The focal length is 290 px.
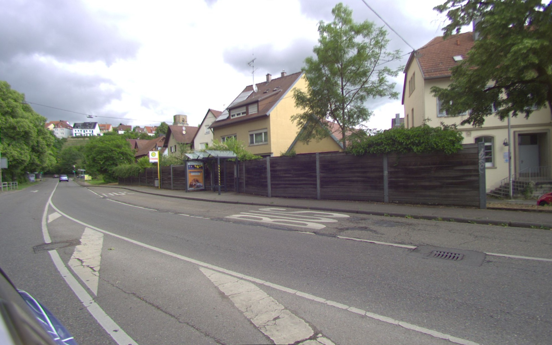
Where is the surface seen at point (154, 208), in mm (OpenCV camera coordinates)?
(-5741, 1757, 14079)

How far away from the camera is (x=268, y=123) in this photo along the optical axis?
1097 inches

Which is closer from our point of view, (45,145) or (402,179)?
(402,179)

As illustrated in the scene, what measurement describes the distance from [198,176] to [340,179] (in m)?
12.3

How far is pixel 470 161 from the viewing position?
30.6 feet

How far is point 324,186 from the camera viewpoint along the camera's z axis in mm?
12808

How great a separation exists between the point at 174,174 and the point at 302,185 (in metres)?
14.3

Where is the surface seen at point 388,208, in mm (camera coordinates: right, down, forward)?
(3929, 1220, 9619)

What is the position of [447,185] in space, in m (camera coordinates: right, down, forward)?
(5.98, 0.44, 9.76)

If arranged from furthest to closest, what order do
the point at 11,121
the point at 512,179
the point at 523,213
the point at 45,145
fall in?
the point at 45,145 > the point at 11,121 > the point at 512,179 > the point at 523,213

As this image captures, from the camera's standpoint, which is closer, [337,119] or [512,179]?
[337,119]

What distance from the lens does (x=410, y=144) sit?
1025 cm

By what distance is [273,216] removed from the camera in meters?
9.68

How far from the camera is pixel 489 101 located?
10.7m

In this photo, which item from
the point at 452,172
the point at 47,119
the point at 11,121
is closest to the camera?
the point at 452,172

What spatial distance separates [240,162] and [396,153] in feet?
32.8

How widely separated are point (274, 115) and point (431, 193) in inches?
788

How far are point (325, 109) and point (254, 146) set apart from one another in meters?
17.1

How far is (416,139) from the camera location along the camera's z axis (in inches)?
394

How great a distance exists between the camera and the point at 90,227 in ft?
28.0

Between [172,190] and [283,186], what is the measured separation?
13.2m

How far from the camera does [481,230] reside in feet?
22.1
